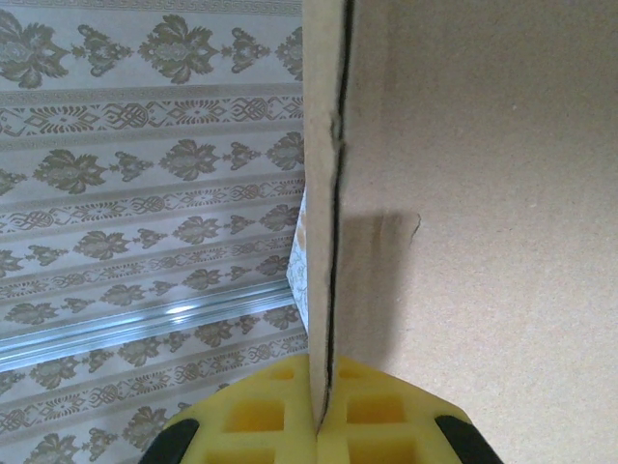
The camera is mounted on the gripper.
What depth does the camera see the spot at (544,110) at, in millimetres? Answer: 95 millimetres.
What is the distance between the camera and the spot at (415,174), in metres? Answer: 0.095 metres.
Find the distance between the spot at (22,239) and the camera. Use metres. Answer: 0.483 metres.
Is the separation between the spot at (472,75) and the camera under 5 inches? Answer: Yes.
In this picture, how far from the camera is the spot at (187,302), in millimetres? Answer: 723 millimetres.
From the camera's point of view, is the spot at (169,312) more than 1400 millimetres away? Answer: No.
